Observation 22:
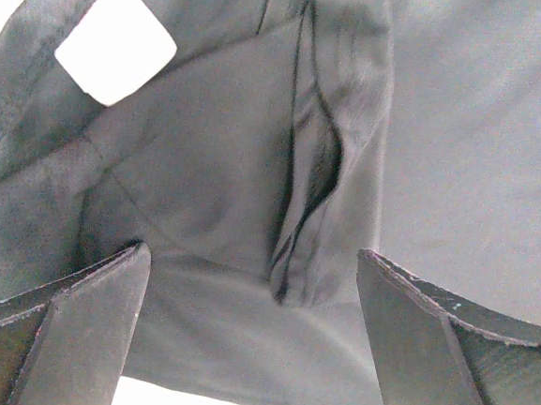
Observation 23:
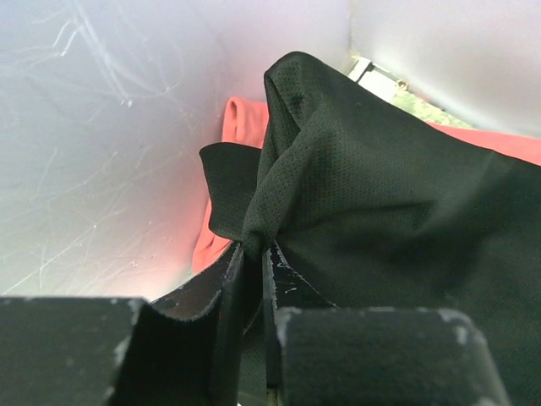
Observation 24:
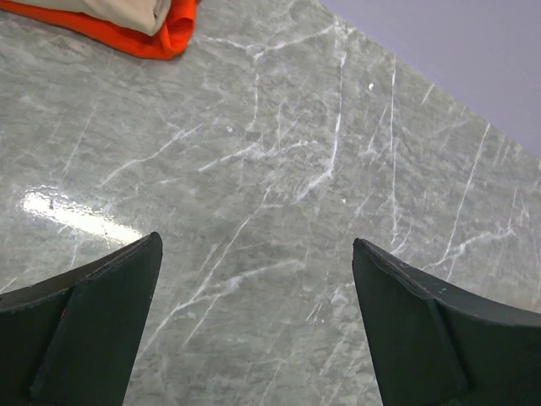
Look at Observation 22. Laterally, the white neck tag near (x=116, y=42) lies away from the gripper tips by 42 mm to the left.
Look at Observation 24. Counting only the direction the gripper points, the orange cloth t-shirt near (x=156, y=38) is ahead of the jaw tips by 284 mm.
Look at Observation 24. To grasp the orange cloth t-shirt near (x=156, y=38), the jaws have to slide left.
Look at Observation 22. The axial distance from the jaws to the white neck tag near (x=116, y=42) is 35 mm.
